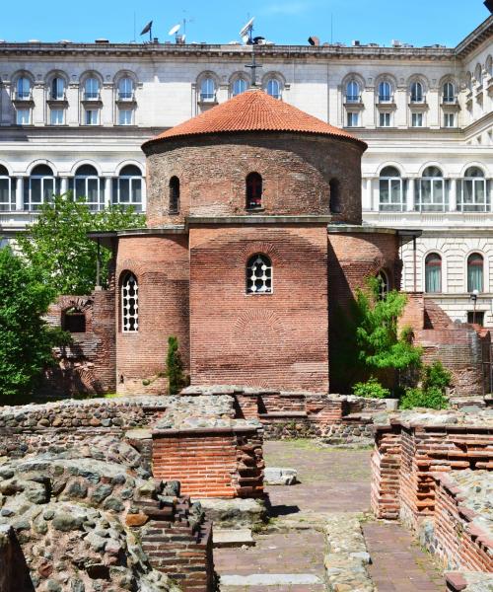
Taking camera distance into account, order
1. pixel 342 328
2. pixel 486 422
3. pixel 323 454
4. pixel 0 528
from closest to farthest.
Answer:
1. pixel 0 528
2. pixel 486 422
3. pixel 323 454
4. pixel 342 328

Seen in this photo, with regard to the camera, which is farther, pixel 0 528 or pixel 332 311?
pixel 332 311

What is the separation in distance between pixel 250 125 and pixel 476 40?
41.2 meters

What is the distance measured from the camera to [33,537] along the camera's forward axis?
652 cm

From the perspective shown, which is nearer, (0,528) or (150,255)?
(0,528)

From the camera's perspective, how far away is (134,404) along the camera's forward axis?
20.9 meters

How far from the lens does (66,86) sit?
230ft

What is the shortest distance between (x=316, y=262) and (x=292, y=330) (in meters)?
1.87

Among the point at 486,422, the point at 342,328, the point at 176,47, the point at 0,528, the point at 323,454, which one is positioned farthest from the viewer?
the point at 176,47

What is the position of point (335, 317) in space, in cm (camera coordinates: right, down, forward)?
(244, 58, 2978)

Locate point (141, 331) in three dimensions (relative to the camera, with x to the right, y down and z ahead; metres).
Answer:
(-2.92, 0.97, 30.23)

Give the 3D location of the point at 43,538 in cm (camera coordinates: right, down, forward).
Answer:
(-121, 145, 652)

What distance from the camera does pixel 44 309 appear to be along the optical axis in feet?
107

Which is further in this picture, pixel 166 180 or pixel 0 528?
pixel 166 180

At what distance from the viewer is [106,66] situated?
7019 centimetres

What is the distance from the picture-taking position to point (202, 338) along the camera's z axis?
28.0 m

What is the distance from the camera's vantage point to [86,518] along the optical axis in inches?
265

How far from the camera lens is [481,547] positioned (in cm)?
795

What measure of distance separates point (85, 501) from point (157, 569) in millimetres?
787

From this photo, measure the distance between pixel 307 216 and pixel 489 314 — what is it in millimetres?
31126

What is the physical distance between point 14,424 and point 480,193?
42.4 metres

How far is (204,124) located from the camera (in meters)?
31.8

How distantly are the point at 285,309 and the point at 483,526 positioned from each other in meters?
19.7
